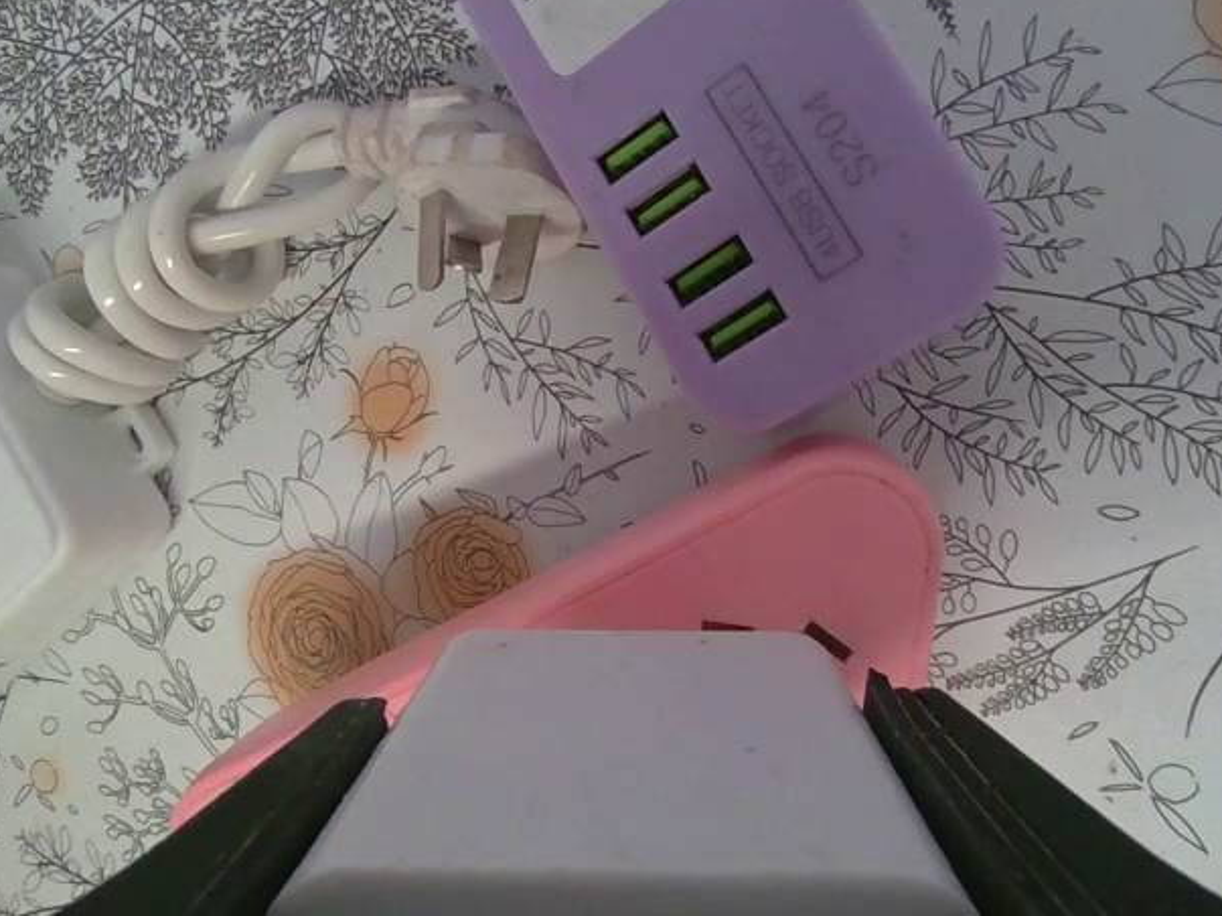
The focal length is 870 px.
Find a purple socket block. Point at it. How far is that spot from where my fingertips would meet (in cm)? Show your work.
Where the fingertips would meet: pixel (641, 747), depth ~ 9.5 cm
Purple socket block: pixel (844, 191), depth ~ 12.0 cm
Ahead = object depth - fingertip depth = 12.0 - 9.5 = 2.5 cm
Right of the fingertips ~ 2.8 cm
Down from the fingertips ~ -6.8 cm
Straight-line distance = sqrt(ahead**2 + right**2 + down**2) = sqrt(2.5**2 + 2.8**2 + (-6.8)**2) = 7.8 cm
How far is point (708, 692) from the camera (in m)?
0.097
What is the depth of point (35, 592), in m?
0.177
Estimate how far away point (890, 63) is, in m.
0.117
